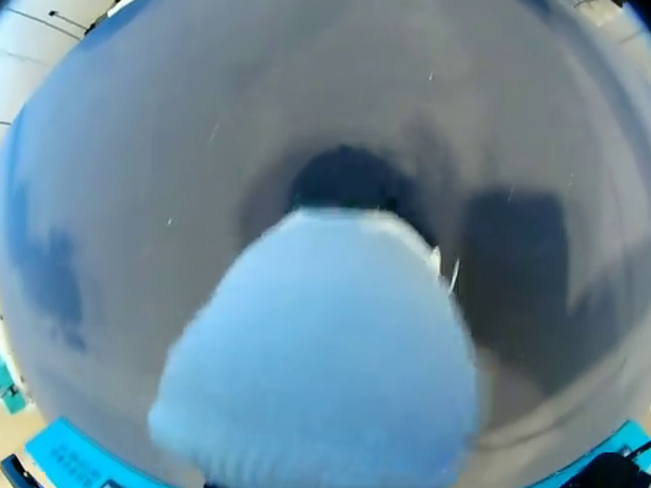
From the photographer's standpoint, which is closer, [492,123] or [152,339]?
[492,123]

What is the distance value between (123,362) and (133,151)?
0.18 metres

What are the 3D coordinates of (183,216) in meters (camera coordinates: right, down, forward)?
(-0.087, -0.018, 0.142)

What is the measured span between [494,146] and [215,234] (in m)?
0.17

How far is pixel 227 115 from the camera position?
0.14 meters

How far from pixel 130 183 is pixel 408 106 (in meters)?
0.19

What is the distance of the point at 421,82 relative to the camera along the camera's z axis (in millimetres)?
124

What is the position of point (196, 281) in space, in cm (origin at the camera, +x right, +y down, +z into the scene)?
(-7.9, 2.2, 14.5)

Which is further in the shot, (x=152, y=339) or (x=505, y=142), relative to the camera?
(x=152, y=339)

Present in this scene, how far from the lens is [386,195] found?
131mm

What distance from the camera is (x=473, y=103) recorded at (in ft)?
0.40

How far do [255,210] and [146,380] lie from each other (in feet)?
0.58

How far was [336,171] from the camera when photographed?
0.13 m

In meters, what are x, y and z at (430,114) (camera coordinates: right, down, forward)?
(0.060, -0.074, 0.125)

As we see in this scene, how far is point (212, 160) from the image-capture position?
13.8 centimetres

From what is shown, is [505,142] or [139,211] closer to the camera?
[505,142]

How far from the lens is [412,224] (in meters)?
0.13

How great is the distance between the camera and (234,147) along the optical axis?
0.14 meters

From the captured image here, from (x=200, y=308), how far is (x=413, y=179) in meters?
0.15

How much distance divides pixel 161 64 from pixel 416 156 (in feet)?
0.66

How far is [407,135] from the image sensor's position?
0.13 metres
